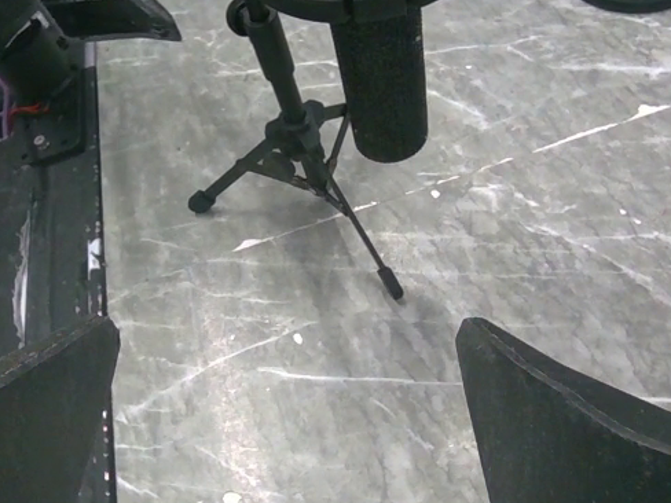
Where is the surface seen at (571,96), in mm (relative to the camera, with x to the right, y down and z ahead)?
(175, -115, 454)

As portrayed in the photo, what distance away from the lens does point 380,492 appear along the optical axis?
334 mm

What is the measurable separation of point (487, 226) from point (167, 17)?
24.2 cm

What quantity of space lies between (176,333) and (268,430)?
10.0 cm

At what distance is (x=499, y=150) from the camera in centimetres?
44.0

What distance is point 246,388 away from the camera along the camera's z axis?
38.1 centimetres

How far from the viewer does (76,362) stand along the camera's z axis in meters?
0.123

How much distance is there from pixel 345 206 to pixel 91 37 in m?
0.185

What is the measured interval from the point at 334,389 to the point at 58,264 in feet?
0.819

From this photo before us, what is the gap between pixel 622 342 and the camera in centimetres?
35.3

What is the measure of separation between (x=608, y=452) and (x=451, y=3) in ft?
1.716

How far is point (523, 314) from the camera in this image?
37.3 cm

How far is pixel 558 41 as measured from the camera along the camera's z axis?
0.486 m

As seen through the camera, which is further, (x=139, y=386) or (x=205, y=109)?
(x=205, y=109)

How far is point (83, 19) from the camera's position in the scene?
0.313m

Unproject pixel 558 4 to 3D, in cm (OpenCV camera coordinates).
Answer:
(18.5, -20.6, 50.7)

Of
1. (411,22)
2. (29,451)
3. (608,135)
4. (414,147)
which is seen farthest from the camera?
(608,135)

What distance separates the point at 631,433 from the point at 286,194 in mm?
394

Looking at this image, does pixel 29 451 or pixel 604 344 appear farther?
pixel 604 344

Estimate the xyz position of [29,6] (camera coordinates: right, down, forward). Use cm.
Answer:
(-25.7, -20.6, 48.6)

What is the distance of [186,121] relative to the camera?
0.522 metres

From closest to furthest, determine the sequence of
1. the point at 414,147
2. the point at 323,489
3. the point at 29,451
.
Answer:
the point at 29,451 < the point at 414,147 < the point at 323,489

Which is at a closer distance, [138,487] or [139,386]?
[138,487]
